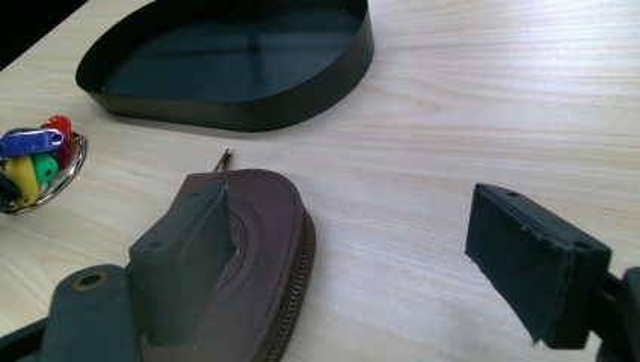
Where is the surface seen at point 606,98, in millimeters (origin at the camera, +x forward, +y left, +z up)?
(171, -151, 44)

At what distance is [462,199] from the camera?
0.163m

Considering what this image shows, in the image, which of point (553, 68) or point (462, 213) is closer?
point (462, 213)

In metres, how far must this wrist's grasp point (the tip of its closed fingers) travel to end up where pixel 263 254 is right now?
0.055

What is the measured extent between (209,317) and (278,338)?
0.030 meters

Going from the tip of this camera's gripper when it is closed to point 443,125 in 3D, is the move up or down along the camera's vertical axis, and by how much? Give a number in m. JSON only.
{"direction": "up", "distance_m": 0.041}

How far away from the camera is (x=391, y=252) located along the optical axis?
0.518 ft

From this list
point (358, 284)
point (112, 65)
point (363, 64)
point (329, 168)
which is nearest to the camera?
point (358, 284)

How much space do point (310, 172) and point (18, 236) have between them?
9.06 inches

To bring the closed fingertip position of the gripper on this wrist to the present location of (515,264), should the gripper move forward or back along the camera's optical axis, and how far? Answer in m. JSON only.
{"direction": "back", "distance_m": 0.036}

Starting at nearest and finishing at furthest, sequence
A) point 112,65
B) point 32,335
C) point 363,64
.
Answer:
1. point 32,335
2. point 363,64
3. point 112,65

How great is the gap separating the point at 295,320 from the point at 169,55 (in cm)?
30.9

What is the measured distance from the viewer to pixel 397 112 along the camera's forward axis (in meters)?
0.207

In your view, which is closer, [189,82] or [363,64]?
[363,64]

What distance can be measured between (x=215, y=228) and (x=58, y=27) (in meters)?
0.619

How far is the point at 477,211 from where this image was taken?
0.091 m

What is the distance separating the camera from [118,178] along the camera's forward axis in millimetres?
249

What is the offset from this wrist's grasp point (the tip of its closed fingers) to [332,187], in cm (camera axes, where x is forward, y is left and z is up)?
(7.6, 0.1, 0.5)

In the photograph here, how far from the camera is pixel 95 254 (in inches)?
8.34

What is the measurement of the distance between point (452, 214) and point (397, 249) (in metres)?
0.032

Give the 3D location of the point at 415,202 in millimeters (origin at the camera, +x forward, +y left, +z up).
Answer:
(169, -50, -11)

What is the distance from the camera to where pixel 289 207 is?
0.519 feet

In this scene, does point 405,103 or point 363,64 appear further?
point 363,64

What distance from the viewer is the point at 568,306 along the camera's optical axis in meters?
0.064

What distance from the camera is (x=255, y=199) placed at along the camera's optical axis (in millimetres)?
166

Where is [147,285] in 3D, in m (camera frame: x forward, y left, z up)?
(0.066, 0.035, -0.021)
